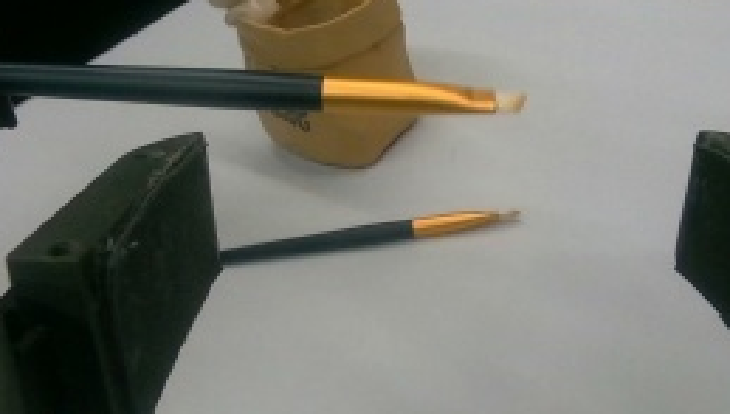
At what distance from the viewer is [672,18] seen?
0.33 metres

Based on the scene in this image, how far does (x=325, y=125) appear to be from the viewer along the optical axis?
282 mm

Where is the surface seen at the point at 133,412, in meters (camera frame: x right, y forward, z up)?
(-0.029, 0.080, -0.026)

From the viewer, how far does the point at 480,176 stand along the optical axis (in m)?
0.27

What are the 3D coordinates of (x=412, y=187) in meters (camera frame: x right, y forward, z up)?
(0.022, 0.278, 0.009)

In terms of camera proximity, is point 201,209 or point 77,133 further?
point 77,133

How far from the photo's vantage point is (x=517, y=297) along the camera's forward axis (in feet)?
0.71

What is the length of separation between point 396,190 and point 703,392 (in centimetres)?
14.9

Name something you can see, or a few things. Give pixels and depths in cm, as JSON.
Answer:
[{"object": "held brush", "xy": [232, 88], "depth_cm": 12.4}, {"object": "cup", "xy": [331, 60], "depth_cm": 25.8}]

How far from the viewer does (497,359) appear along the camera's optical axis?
0.20 metres

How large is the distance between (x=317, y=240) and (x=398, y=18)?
0.11 m

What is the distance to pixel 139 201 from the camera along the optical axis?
0.08m

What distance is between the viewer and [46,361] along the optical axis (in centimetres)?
7.2

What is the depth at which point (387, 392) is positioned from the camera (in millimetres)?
203

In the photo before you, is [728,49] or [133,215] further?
[728,49]

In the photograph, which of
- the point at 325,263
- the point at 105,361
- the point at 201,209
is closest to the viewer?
the point at 105,361

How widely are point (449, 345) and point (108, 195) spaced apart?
148 millimetres

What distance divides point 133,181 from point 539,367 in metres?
0.15
